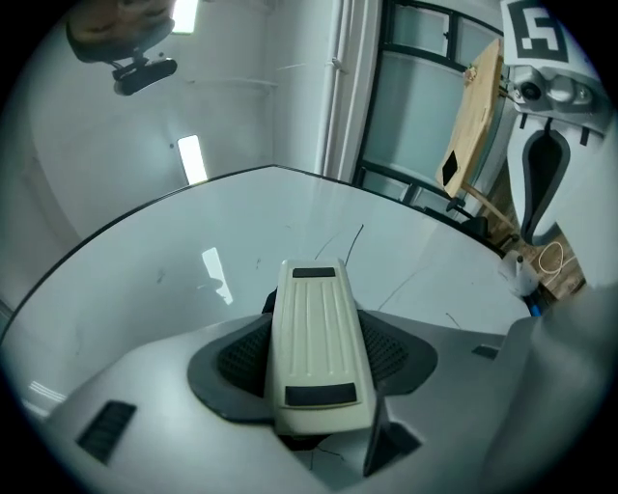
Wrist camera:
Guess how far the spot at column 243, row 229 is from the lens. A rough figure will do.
0.19 m
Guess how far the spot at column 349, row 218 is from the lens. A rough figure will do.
0.26 m
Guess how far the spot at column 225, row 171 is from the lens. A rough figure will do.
1.82 m
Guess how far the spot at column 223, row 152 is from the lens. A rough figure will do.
1.66 m
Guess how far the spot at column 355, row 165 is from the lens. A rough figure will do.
2.14 m
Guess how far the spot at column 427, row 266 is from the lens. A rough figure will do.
0.18 m
